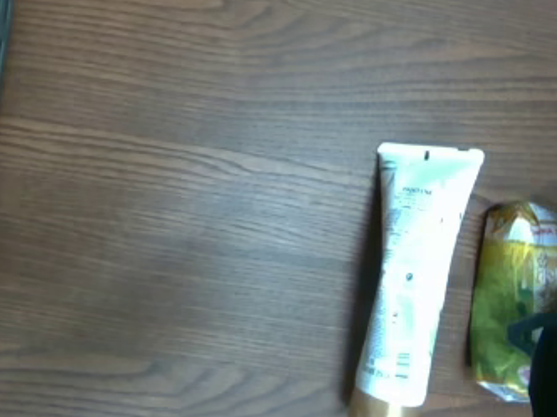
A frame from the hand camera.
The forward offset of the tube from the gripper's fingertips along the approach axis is two hundred eighty-five millimetres.
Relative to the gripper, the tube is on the right.
